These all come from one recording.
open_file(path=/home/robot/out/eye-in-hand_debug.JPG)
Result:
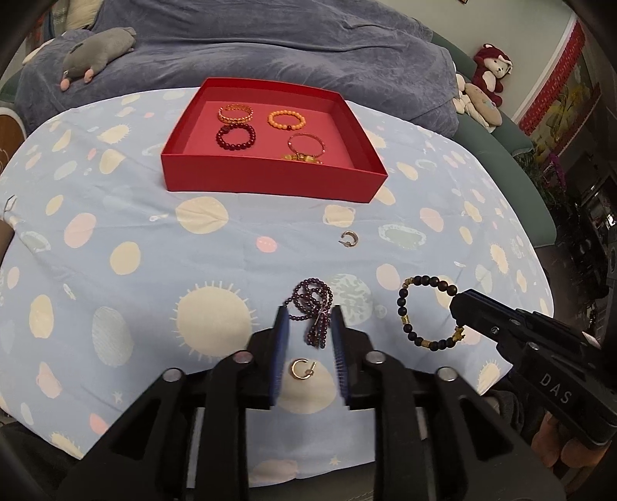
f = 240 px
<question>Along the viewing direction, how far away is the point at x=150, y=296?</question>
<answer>6.3 in</answer>
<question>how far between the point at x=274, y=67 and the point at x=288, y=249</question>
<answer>31.8 in</answer>
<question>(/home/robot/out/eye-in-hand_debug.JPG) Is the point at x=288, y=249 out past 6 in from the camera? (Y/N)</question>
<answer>Y</answer>
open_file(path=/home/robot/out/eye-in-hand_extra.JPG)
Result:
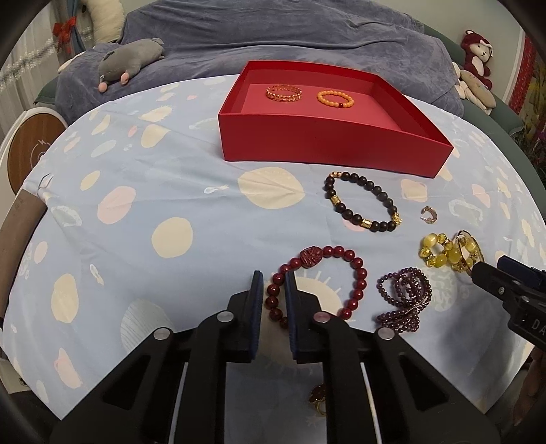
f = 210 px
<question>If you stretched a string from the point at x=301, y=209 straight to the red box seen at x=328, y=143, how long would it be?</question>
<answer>2.5 in</answer>
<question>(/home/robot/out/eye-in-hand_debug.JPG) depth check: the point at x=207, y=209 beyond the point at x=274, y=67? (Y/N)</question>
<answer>N</answer>
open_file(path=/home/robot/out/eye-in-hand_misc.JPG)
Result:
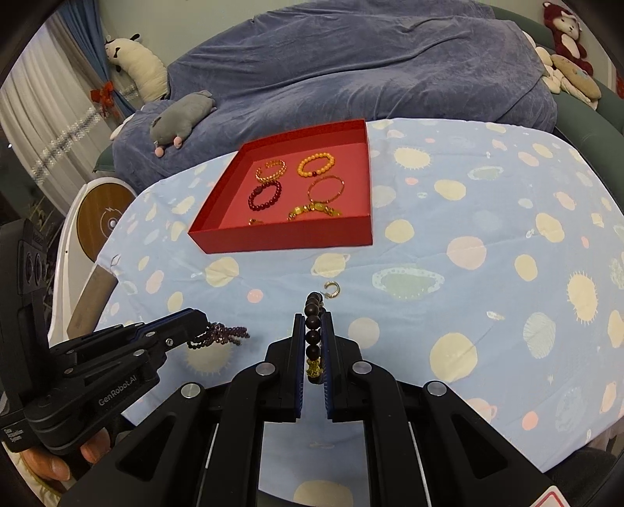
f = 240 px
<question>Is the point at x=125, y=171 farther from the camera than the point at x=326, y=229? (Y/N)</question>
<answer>Y</answer>
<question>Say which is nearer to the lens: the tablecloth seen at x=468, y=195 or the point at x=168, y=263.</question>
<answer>the tablecloth seen at x=468, y=195</answer>
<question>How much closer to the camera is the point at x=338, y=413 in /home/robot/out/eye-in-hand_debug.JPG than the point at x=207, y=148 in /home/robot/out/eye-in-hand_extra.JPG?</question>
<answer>1.7 in</answer>
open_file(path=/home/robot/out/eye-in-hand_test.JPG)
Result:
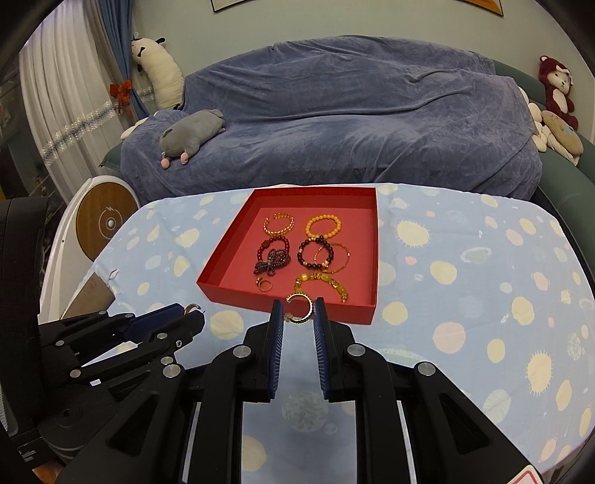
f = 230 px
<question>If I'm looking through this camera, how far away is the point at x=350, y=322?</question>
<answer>10.6 in</answer>
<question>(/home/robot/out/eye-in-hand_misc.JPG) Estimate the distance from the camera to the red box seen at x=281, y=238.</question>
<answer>10.8 in</answer>
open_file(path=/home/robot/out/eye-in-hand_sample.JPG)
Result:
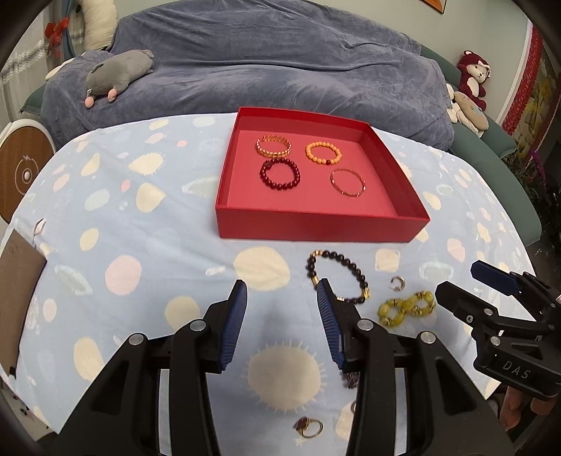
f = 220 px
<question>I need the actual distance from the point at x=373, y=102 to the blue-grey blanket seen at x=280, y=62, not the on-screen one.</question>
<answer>20.6 in</answer>
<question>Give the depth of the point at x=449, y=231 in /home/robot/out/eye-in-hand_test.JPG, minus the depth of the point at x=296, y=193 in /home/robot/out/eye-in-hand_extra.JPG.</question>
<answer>7.1 in</answer>
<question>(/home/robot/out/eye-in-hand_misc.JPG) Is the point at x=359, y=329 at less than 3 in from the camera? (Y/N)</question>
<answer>N</answer>
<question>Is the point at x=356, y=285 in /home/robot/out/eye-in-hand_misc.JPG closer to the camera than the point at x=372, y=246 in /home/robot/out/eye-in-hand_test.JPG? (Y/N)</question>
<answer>Y</answer>
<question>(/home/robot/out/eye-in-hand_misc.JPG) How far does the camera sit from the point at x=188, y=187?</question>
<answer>19.5 in</answer>
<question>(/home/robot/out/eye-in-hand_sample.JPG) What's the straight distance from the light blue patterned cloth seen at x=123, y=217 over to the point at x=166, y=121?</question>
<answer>10.3 in</answer>
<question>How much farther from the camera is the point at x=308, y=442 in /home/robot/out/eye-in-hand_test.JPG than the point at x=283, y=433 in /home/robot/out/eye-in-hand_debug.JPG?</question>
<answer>1.8 in</answer>
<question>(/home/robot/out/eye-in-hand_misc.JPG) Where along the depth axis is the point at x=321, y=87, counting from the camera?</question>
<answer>30.6 in</answer>
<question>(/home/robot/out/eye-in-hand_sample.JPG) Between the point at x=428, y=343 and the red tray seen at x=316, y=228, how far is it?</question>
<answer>6.2 in</answer>
